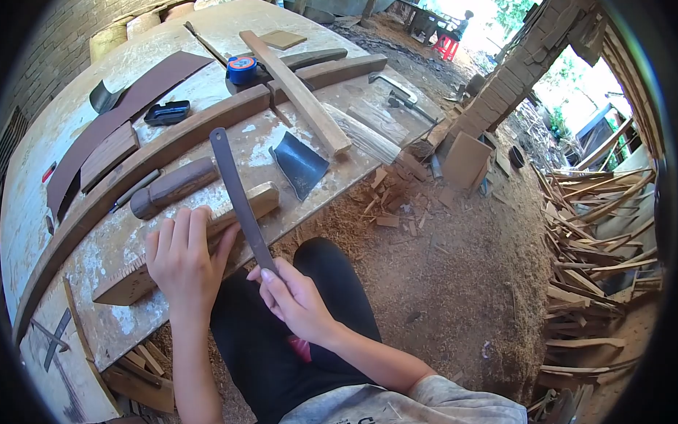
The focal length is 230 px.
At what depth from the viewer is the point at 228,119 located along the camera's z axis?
0.346m

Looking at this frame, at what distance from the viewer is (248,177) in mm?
339

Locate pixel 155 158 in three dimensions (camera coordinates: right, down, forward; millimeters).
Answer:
(-306, -90, 272)

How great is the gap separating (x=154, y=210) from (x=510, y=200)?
2355 mm

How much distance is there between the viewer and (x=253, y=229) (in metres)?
0.248

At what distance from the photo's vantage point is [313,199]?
1.163 feet

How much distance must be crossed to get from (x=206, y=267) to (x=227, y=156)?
0.122m

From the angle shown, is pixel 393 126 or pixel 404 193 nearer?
pixel 393 126

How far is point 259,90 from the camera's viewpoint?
360mm

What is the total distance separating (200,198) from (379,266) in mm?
978

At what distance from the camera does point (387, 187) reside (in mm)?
1304

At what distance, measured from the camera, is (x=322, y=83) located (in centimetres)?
44.3

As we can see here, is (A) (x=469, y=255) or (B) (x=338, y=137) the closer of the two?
(B) (x=338, y=137)

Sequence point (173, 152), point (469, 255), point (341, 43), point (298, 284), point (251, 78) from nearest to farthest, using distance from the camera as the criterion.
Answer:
point (298, 284) → point (173, 152) → point (251, 78) → point (341, 43) → point (469, 255)

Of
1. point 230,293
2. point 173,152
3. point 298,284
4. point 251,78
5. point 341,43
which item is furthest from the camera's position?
point 341,43

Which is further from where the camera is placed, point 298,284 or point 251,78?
point 251,78

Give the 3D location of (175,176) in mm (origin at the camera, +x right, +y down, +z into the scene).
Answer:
(-246, -53, 268)

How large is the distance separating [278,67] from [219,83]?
0.534 feet

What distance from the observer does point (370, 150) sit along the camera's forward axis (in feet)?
1.335

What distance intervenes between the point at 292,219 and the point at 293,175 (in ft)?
0.249

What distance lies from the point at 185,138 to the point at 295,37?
0.519m

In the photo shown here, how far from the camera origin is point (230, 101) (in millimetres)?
334

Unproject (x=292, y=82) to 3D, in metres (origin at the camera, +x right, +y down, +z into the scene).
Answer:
(-0.086, -0.244, 0.368)
